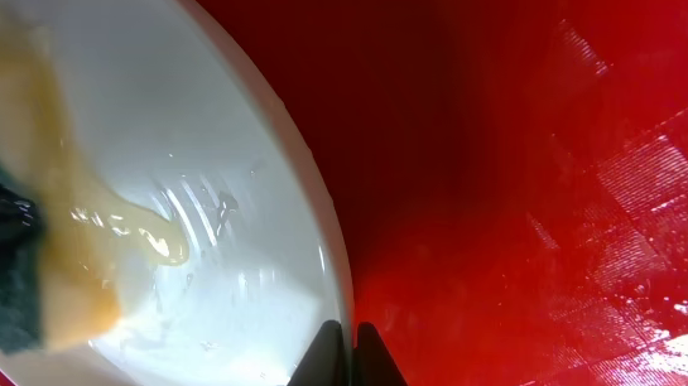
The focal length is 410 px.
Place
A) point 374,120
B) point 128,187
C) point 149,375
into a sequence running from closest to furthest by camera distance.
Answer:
1. point 374,120
2. point 128,187
3. point 149,375

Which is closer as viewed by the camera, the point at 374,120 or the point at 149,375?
the point at 374,120

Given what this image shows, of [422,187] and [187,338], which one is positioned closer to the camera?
[422,187]

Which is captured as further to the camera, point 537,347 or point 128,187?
point 128,187

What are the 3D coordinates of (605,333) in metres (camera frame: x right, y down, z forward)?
(0.056, 0.030, 0.086)

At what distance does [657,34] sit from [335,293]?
84mm

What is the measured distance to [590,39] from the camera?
0.067 m

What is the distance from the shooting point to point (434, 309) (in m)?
0.101

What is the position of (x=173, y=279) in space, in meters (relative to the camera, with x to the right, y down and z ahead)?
(-0.053, 0.027, 0.129)

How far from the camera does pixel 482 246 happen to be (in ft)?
0.293

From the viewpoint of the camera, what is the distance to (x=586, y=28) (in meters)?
0.067

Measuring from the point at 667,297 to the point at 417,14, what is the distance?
7.3 centimetres

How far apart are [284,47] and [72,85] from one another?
6.5cm

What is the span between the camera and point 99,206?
12.8cm

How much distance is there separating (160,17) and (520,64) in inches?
3.07

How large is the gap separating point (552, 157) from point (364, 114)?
38 millimetres

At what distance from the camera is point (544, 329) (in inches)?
3.59

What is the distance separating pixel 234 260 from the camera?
116 mm

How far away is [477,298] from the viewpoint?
95 millimetres

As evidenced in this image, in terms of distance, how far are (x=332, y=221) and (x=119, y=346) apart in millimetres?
113

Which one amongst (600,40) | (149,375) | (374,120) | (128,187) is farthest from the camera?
(149,375)

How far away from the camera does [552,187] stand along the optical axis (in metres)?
0.079

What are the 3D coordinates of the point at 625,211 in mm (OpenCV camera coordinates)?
(52, 3, 75)
